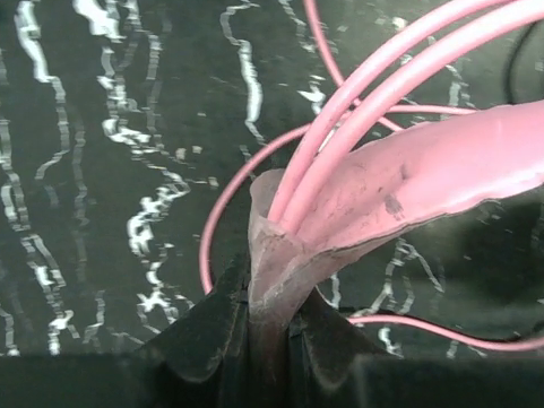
[INFO] closer one (point (378, 162), point (508, 309)): point (378, 162)
[INFO] depth of point (72, 86) (centimetres): 32.6
[INFO] closest to lens, point (94, 62) or point (506, 88): point (506, 88)
[INFO] range to point (490, 255) (centimetres): 29.2
[INFO] measured distance point (490, 255) to point (342, 0) (centimetres): 17.4
[INFO] point (342, 0) distance from lens (centimetres): 27.7
[INFO] Euclidean point (506, 88)–point (94, 62) (centimetres): 25.2
